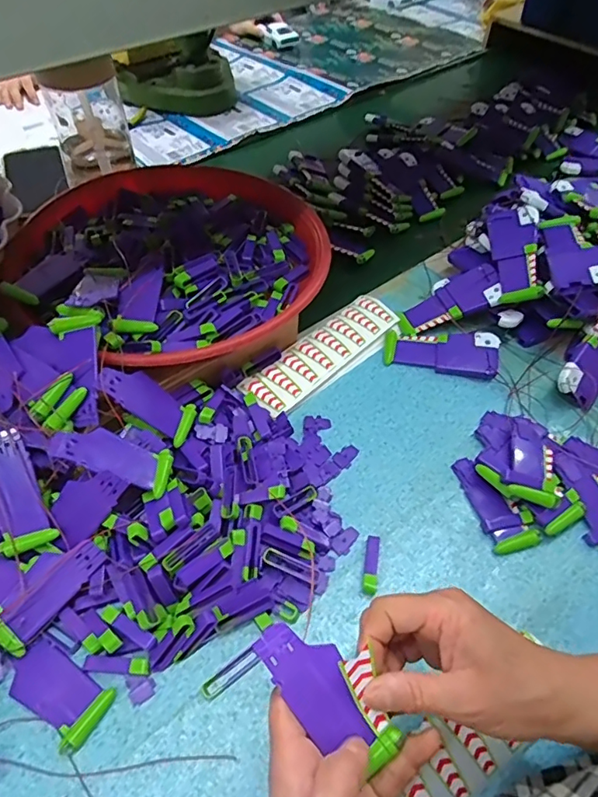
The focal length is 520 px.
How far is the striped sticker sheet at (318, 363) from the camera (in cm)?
54.5
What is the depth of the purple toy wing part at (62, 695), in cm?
35.7
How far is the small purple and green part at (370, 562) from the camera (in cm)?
41.7
